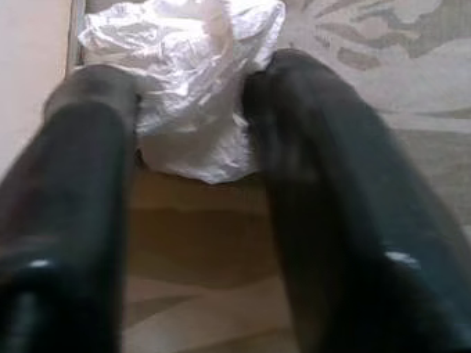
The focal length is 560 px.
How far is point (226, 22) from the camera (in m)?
0.109
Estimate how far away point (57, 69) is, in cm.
10.5
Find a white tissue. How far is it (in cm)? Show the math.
Position in the image: (193, 40)
Endpoints: (85, 54), (242, 85)
Size in pixels = √((242 − 85)² + (85 − 54)²) = 160 px
Physical size ≈ 3.2 cm
Depth = focal length × physical size ÷ size in pixels = 560 × 3.2 ÷ 160 = 11.2 cm
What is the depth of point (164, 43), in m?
0.112
